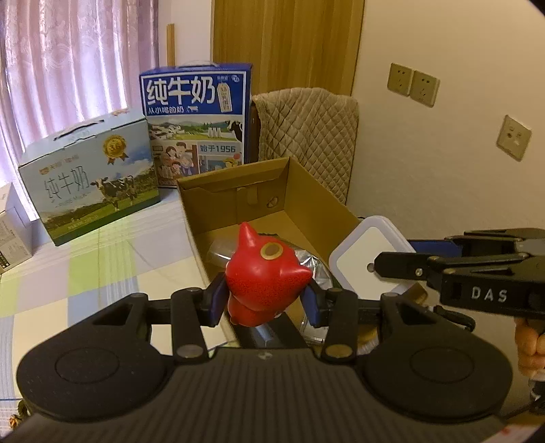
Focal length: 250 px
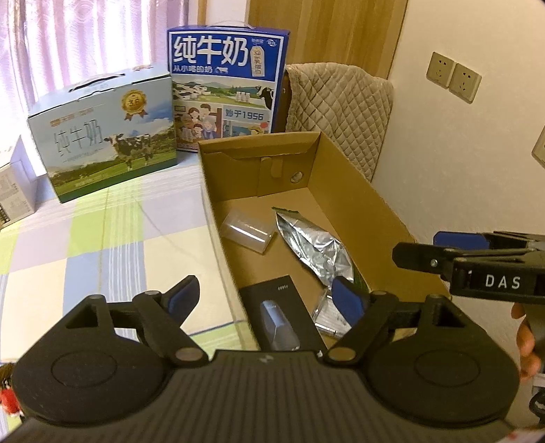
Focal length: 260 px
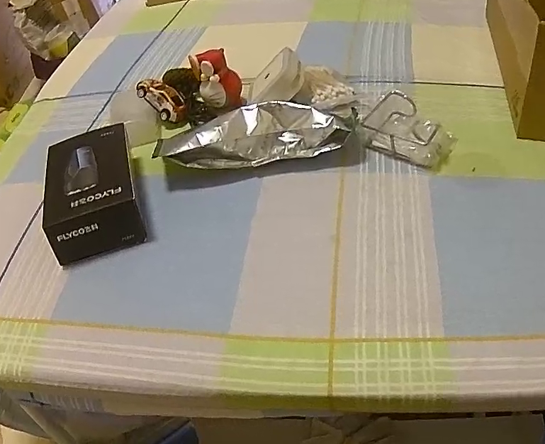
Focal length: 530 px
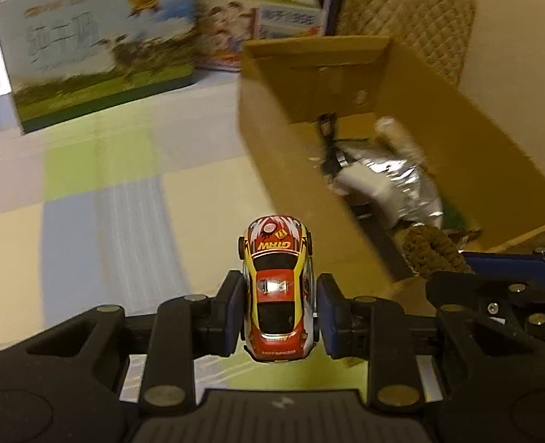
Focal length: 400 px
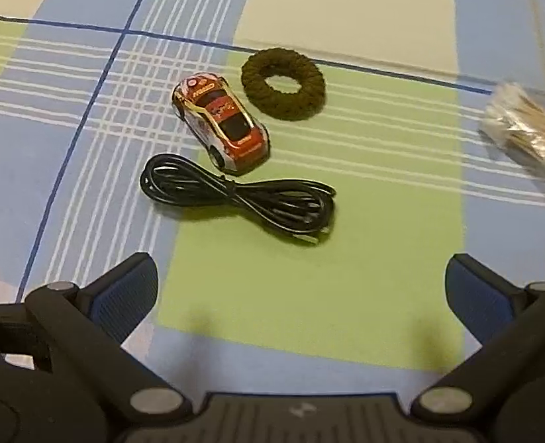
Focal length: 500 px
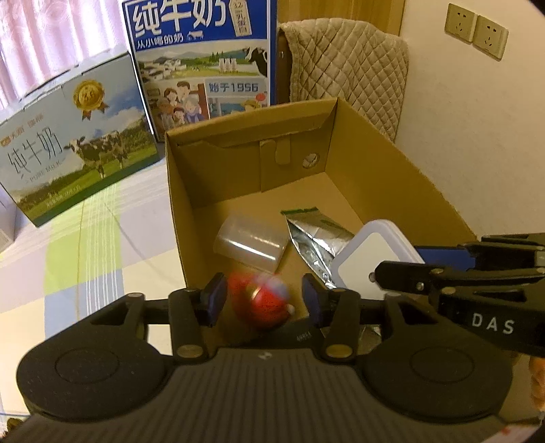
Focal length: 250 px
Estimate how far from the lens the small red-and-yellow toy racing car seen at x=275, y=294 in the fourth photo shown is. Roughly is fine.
About 148 mm
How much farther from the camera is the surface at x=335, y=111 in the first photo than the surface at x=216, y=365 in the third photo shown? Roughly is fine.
388 mm
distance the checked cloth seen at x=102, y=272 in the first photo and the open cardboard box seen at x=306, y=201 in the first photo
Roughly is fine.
About 393 mm
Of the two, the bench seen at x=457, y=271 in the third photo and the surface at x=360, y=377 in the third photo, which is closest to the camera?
The surface at x=360, y=377 in the third photo
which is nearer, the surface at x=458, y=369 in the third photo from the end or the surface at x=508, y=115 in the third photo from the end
The surface at x=458, y=369 in the third photo from the end
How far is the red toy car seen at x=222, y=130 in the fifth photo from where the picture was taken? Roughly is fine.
About 247 mm
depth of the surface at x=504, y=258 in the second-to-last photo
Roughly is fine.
About 245 mm
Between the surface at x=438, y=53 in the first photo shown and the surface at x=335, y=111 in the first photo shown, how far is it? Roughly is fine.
About 381 mm
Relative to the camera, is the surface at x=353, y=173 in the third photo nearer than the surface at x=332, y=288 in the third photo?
No
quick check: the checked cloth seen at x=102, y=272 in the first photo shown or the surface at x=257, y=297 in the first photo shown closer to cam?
The surface at x=257, y=297 in the first photo shown
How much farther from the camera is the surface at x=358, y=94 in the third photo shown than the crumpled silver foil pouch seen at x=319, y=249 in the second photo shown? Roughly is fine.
180 mm
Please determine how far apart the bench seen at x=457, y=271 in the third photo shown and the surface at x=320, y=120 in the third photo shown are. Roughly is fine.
About 183 mm
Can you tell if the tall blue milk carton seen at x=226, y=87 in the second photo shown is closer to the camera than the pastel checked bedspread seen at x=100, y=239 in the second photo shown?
No
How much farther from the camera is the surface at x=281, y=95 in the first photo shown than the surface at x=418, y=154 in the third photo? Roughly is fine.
143 mm
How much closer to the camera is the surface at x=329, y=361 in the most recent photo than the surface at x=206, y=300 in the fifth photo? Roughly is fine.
176 mm
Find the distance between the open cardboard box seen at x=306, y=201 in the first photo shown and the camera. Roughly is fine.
About 445 mm
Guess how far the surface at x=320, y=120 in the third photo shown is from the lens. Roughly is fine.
About 463 mm
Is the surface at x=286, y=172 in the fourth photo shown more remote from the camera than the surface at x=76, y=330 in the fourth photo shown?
Yes
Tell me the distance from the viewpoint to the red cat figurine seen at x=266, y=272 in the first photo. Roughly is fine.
About 126 mm
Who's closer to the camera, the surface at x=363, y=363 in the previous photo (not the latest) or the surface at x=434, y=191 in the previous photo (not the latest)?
The surface at x=363, y=363 in the previous photo (not the latest)
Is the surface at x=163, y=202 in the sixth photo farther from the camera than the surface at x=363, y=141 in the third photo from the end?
No
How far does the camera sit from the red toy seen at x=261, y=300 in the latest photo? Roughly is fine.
About 221 mm
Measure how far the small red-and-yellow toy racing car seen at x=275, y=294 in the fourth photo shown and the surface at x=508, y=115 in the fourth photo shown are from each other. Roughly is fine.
About 882 mm
